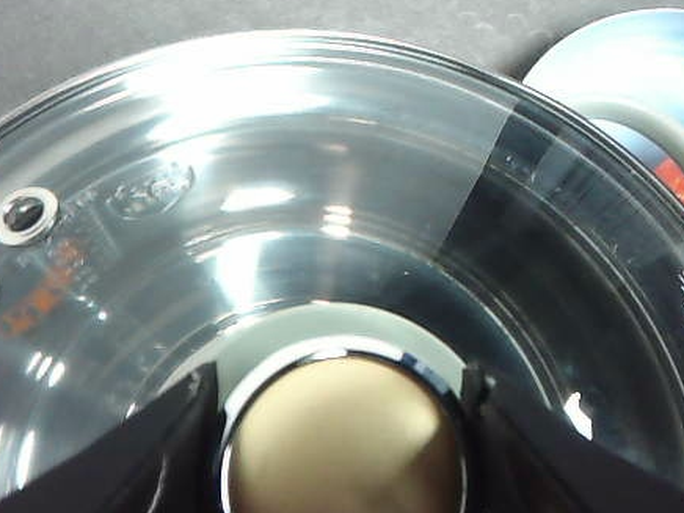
- Straight-line distance, the lid at pixel 298,176 to the surface at 338,400? Tell me briefly.
- It comes to 0.118 m.
- camera to the surface at 7,243 distance pls
Tell me briefly.
- 0.189 m.
- I want to know how far the lid at pixel 298,176 is from the camera. Tell me briefly.
- Roughly 0.224 m.
- does the surface at 598,179 sit further than 0.1 m away from the lens
Return a boolean.
- true
